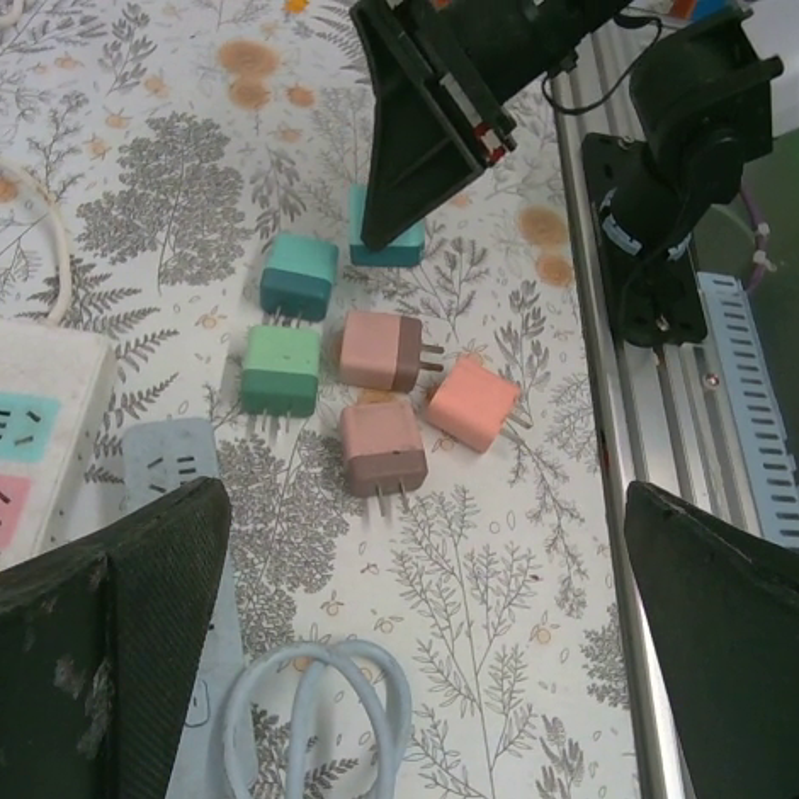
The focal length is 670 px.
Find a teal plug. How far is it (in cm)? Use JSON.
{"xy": [301, 267], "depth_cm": 39.8}
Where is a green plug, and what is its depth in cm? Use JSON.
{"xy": [279, 383], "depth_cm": 36.1}
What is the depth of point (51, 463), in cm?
31.2
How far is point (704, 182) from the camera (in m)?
0.406
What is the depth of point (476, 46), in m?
0.319
